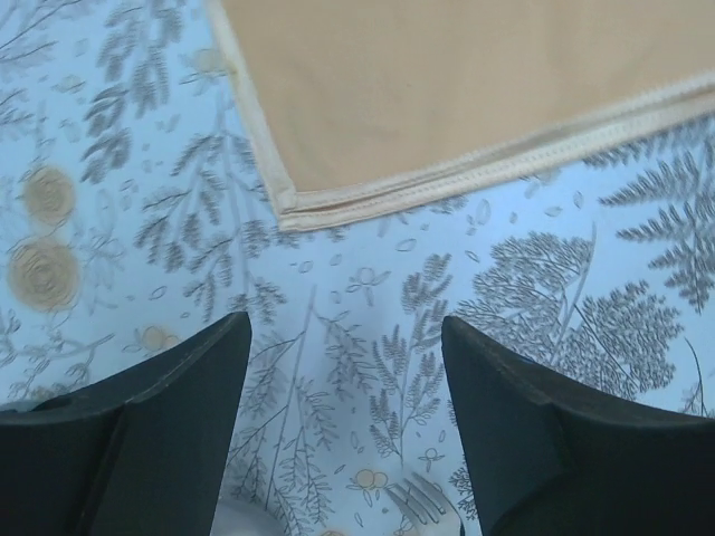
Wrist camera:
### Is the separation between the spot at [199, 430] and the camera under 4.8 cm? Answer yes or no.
no

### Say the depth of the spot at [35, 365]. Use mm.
approximately 232 mm

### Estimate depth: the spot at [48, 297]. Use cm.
approximately 22.6 cm

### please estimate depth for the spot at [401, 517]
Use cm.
approximately 22.8 cm

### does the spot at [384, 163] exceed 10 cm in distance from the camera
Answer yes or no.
yes

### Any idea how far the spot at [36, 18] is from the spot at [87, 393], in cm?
approximately 21.5 cm

